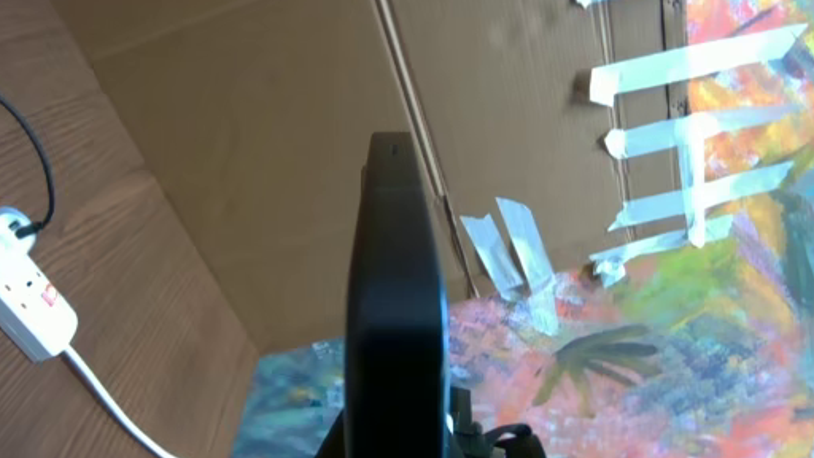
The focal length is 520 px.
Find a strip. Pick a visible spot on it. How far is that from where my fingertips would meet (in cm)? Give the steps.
Where the fingertips would meet: at (394, 437), depth ≈ 9.5 cm
Strip: at (687, 62), depth ≈ 82.0 cm
Forward = object depth − fingertip depth = 82.0 − 9.5 = 72.5 cm
Right of the fingertips ≈ 46.1 cm
Down from the fingertips ≈ -34.0 cm
Straight-line distance = √(forward² + right² + down²) = √(72.5² + 46.1² + (-34.0)²) = 92.4 cm
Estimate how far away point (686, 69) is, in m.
0.824
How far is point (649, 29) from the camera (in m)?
0.792
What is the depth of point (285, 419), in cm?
118.5
